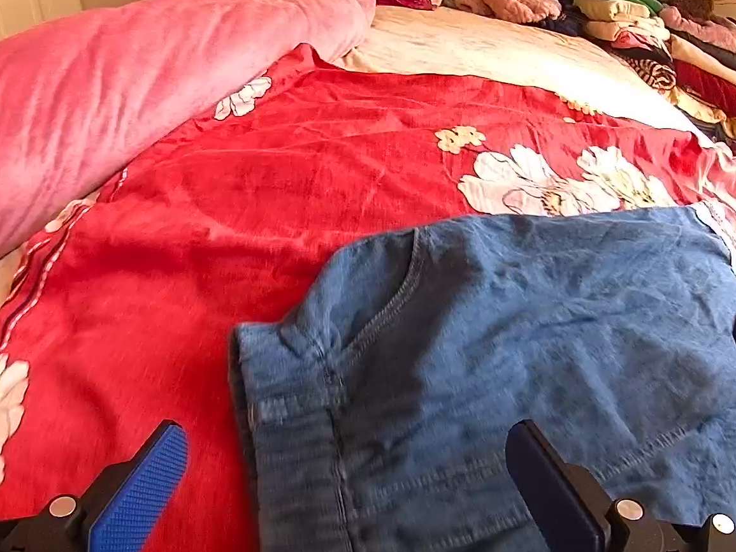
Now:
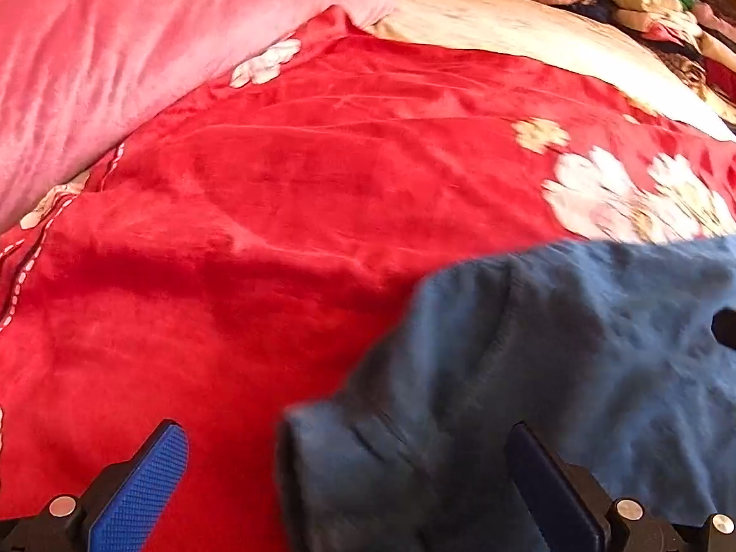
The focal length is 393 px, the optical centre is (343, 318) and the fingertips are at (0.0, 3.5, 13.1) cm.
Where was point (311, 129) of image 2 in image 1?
[273, 149]
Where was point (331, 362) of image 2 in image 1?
[276, 311]
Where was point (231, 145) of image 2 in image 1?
[211, 164]
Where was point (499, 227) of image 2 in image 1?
[415, 212]
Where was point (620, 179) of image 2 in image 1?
[539, 169]
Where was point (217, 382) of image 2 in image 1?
[197, 332]
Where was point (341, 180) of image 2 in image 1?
[291, 186]
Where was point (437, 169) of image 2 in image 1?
[365, 172]
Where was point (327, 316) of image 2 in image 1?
[277, 281]
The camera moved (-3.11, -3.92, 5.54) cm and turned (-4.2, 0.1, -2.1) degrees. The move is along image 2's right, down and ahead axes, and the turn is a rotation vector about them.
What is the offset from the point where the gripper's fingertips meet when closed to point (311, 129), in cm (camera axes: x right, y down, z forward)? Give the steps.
In image 1: (273, 149)
Lens distortion: too large to triangulate
Depth ≈ 21.0 cm
Right of the camera ≈ -1.9 cm
Down from the camera ≈ -11.1 cm
From the fingertips = (right, down, depth) - fingertips = (-1.9, -11.1, 21.0) - (0.0, 3.5, 13.1) = (-1.9, -14.6, 7.9) cm
If I closed now, would that point be between the fingertips? no
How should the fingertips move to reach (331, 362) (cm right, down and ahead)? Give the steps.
In image 1: (276, 311)
Lens distortion: small
Corrected for the turn = (276, 311) rotated by (4.2, -0.1, 2.1) degrees = (276, 280)
Shift in y = 280 - 362 = -82 px
Pixels from centre = 280 - 318 = -38 px
Depth = (focal length × move down - pixels from centre × move ahead) / shift = (393 × (-3.92) - (-38) × 5.54) / (-82) = (-1540.56 - (-210.52)) / (-82) = -1330.04 / (-82) = 16.2 cm
Right of the camera = (x - centre x) × depth / focal length = (331 - 343) × 16.2 / 393 = -0.5 cm
Down from the camera = (y - centre y) × depth / focal length = (362 - 318) × 16.2 / 393 = 1.8 cm
From the fingertips = (right, down, depth) - fingertips = (-0.5, 1.8, 16.2) - (0.0, 3.5, 13.1) = (-0.5, -1.7, 3.1) cm
If I closed now, would that point be between the fingertips? no
